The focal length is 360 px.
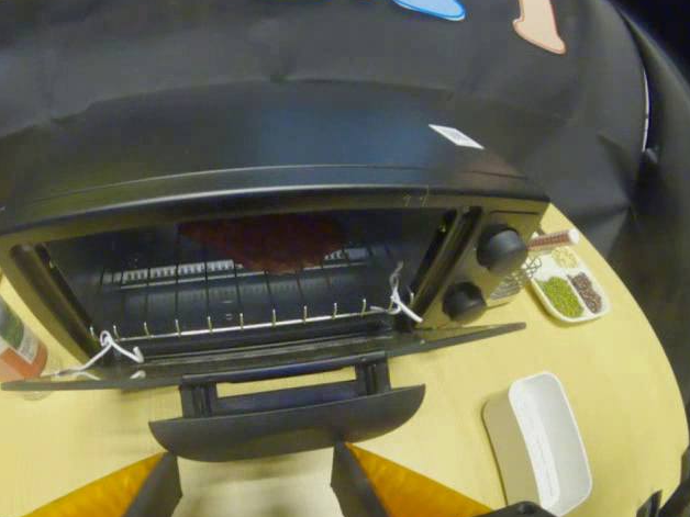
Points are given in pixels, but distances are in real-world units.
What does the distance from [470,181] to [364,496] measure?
165 millimetres

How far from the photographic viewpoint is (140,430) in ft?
0.64

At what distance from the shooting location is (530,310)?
39.1 cm

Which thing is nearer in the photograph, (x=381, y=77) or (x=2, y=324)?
(x=2, y=324)

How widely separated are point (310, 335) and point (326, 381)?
0.04 metres

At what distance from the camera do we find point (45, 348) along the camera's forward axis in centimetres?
20.3

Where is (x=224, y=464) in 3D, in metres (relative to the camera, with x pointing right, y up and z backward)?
(-0.075, -0.163, -0.195)

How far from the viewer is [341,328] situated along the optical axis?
0.901 feet

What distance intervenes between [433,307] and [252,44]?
1.386ft

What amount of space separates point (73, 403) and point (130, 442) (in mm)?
68

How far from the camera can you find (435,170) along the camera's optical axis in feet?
0.57

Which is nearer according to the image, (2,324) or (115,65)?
(2,324)

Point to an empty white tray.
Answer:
(535, 442)

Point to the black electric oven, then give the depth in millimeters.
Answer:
[266,146], 169 millimeters

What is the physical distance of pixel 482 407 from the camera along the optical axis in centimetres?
27.6

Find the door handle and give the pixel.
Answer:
[288,417]

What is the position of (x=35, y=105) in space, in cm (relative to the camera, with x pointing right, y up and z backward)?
(-38.3, 26.5, -29.5)

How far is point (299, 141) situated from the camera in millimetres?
180

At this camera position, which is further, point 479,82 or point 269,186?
point 479,82

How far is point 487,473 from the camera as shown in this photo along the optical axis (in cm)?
22.6
